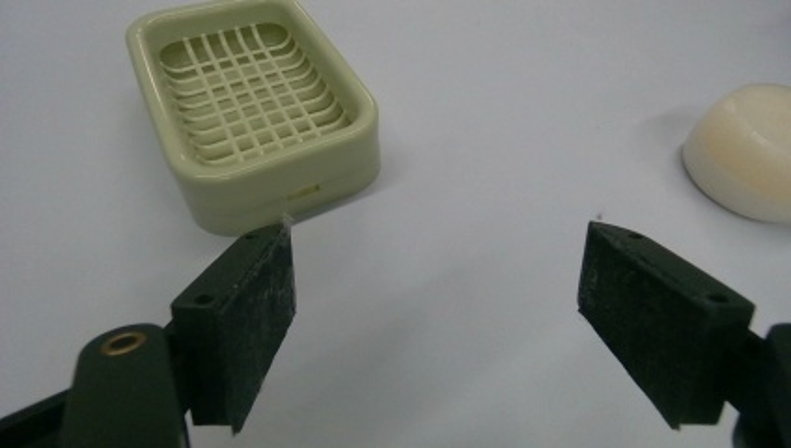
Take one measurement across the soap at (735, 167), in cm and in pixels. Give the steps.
Real span ≈ 5.8 cm
Opposite edges: (735, 90), (735, 211)
Span in pixels = 211 − 90 = 121 px
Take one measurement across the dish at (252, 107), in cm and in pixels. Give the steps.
Real span ≈ 8.3 cm
Opposite edges: (159, 137), (353, 72)
Span in pixels = √((353 − 159)² + (137 − 72)²) = 205 px
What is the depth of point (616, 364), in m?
0.146
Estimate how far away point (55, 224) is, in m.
0.164
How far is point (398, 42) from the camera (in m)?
0.254
